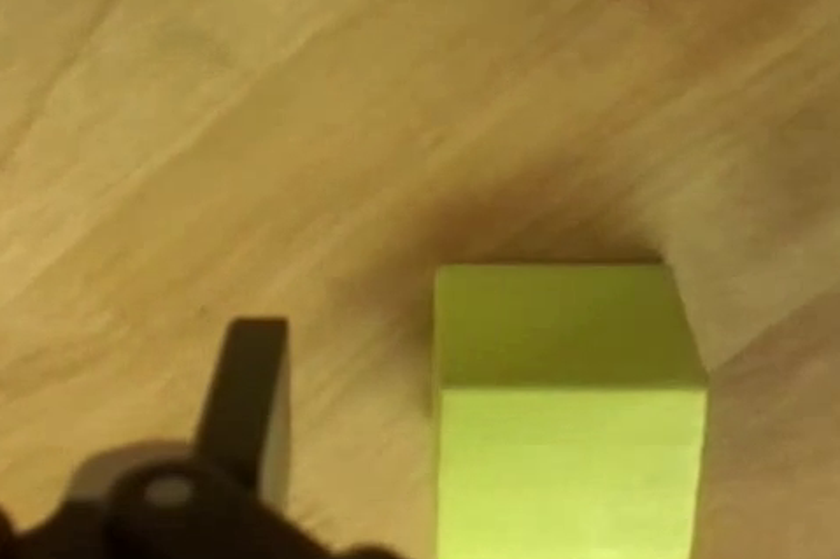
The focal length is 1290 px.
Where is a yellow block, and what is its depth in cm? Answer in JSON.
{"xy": [569, 470], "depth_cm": 16.7}
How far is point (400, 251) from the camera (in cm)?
18.6
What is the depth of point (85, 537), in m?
0.114
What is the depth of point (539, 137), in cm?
17.9
